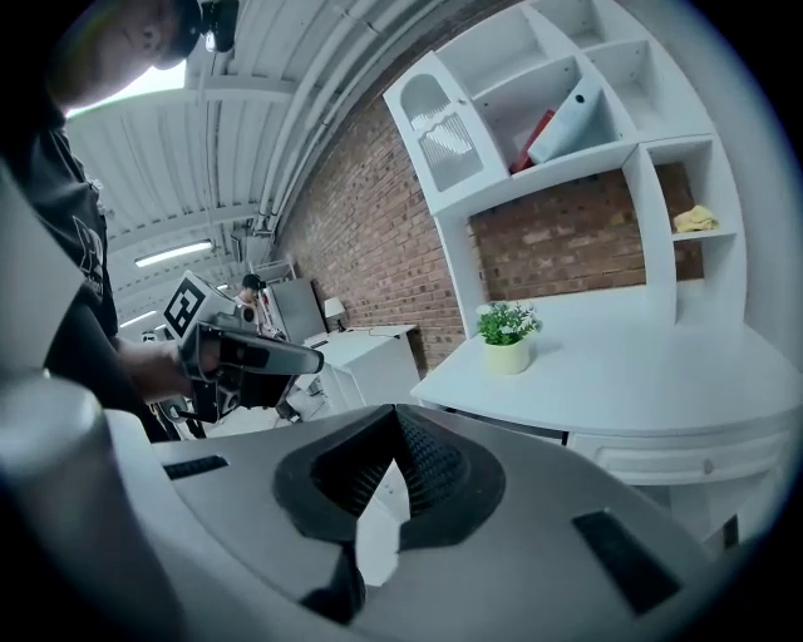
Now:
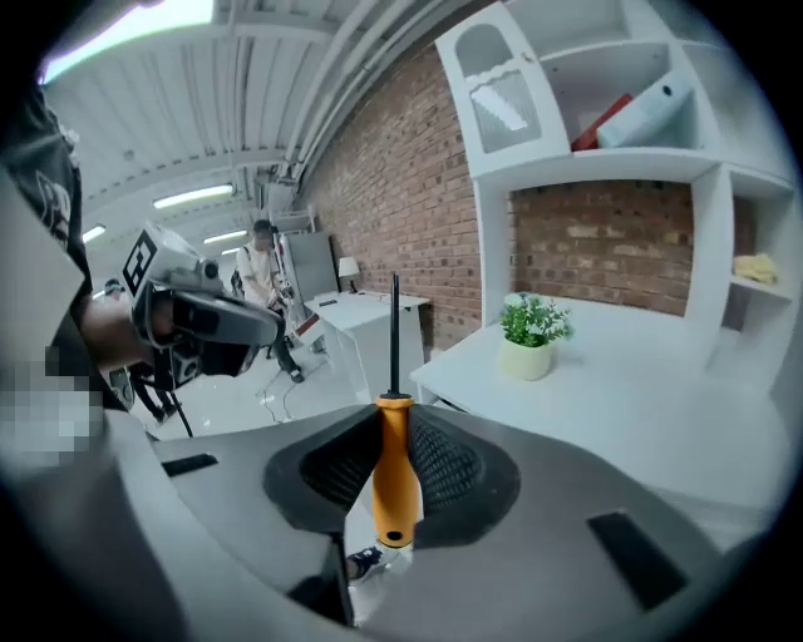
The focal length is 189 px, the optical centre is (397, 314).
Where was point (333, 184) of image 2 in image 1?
[308, 232]
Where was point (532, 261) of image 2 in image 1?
[499, 272]
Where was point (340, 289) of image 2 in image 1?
[328, 329]
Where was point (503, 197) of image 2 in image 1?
[462, 223]
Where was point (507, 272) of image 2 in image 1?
[479, 287]
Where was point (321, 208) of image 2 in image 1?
[300, 256]
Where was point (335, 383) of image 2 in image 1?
hidden
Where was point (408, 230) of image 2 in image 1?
[385, 265]
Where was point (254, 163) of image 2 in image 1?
[229, 219]
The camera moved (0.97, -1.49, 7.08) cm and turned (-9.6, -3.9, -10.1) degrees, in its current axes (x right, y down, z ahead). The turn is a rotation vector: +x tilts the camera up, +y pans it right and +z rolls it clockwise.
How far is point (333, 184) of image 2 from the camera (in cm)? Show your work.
Same point in image 1: (308, 232)
Lens distortion: too large to triangulate
Depth by eye: about 187.4 cm
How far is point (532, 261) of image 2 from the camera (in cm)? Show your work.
Same point in image 1: (499, 272)
Lens distortion: too large to triangulate
Depth by eye: about 69.6 cm
